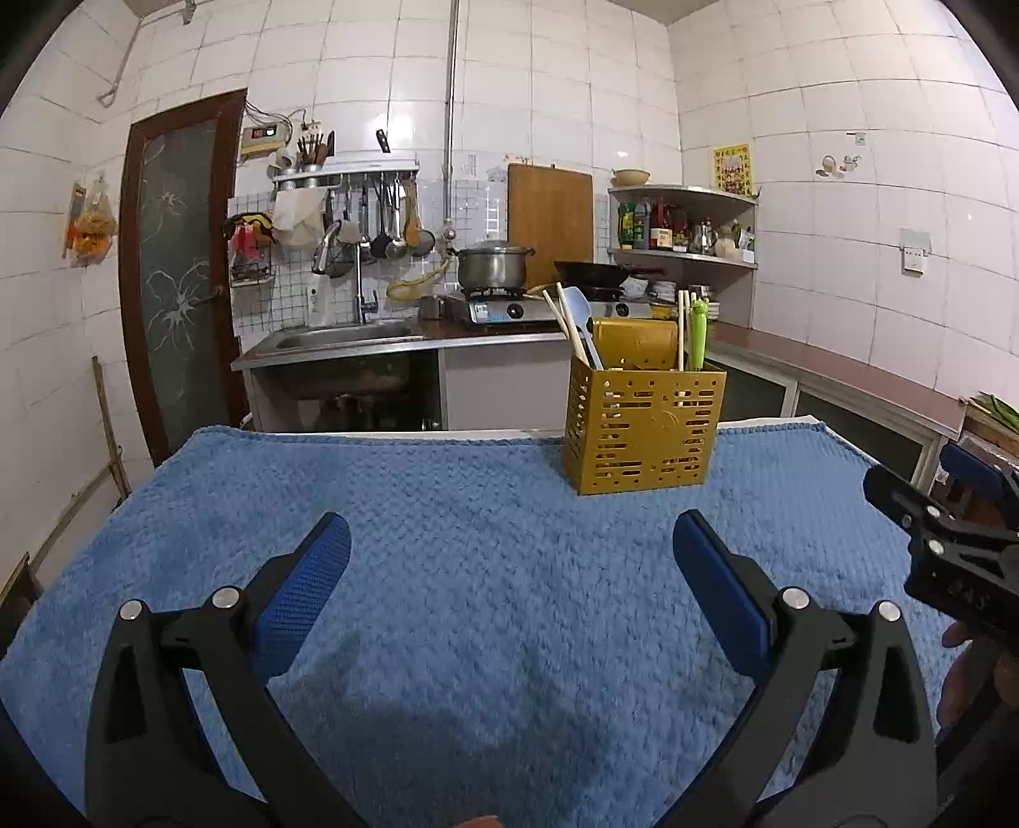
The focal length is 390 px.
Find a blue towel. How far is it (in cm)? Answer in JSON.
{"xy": [478, 573], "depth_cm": 28.0}
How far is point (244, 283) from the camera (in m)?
1.153
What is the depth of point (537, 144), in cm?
152.4
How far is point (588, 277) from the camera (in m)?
1.423
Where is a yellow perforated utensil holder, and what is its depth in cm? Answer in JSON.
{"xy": [644, 437], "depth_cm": 36.9}
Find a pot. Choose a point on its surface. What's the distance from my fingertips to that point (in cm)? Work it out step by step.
Where the fingertips would meet: at (508, 509), depth ≈ 13.1 cm
Pot: at (493, 268), depth ≈ 126.9 cm
Forward = object depth − fingertip depth = 126.9 − 13.1 = 113.8 cm
Right of the fingertips ≈ -5.2 cm
Down from the fingertips ≈ -49.9 cm
Distance = √(forward² + right² + down²) = √(113.8² + (-5.2)² + (-49.9)²) = 124.4 cm
